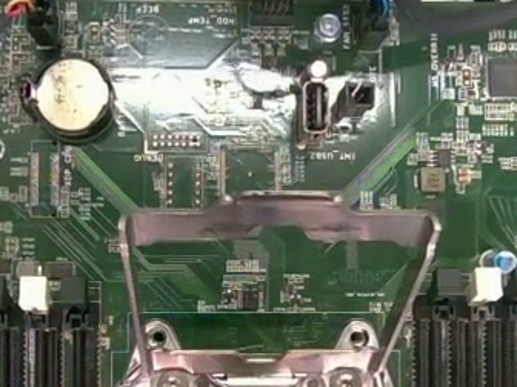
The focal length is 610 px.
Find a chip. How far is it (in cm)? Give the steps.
Position in the image: (506, 71)
Edge pixels: (507, 57), (507, 97)
Apparent span = 97 - 57 = 40 px
True span ~ 1.2 cm
Distance from the camera = focal length * true span / apparent span = 610 * 1.2 / 40 = 18.3 cm
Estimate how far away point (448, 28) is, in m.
0.163
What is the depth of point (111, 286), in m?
0.170
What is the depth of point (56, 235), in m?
0.170
